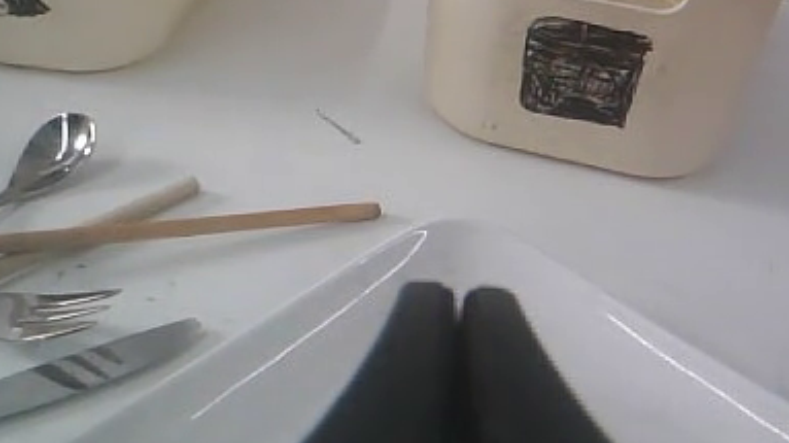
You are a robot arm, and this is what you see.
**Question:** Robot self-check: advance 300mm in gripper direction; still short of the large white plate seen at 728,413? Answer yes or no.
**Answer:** no

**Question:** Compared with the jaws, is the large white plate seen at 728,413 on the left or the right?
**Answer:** right

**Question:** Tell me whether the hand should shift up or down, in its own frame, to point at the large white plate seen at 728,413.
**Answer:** down

